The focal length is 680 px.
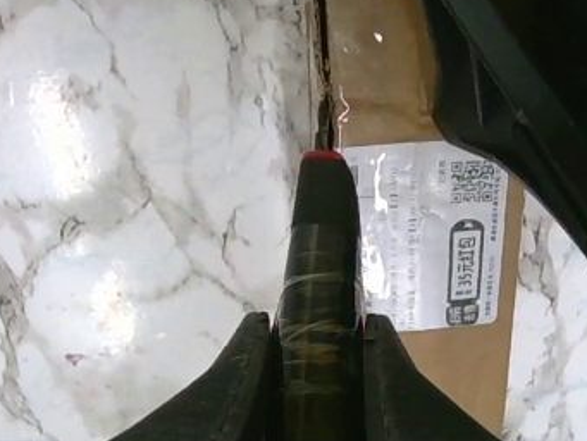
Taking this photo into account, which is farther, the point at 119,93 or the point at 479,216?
the point at 119,93

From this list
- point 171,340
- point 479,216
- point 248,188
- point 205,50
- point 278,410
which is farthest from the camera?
point 171,340

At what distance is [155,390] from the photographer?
0.350 metres

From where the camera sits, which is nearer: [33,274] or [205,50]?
[205,50]

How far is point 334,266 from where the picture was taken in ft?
0.478

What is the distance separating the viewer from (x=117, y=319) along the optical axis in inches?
13.07

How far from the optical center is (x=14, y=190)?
304mm

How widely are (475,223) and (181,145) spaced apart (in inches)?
5.24

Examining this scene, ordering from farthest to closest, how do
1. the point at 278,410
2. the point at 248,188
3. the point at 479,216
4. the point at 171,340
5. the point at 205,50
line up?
1. the point at 171,340
2. the point at 248,188
3. the point at 205,50
4. the point at 479,216
5. the point at 278,410

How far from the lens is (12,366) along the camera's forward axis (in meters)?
0.337

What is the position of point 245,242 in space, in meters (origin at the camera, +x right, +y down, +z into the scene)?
(-0.022, 0.010, 0.322)

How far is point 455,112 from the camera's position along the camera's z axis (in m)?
0.202

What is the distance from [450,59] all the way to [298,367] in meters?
0.110

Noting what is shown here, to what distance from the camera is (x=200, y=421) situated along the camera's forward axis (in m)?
0.088

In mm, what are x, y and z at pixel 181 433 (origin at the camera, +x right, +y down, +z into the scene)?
(-14, 26, 84)

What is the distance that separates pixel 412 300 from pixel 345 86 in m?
0.085

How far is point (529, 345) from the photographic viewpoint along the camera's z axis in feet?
1.178

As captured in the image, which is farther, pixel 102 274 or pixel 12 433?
pixel 12 433

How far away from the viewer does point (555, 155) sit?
11.9cm

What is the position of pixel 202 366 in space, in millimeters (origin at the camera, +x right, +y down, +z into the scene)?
(-46, 74, 346)

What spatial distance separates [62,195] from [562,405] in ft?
0.957

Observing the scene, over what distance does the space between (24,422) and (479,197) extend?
0.256 meters
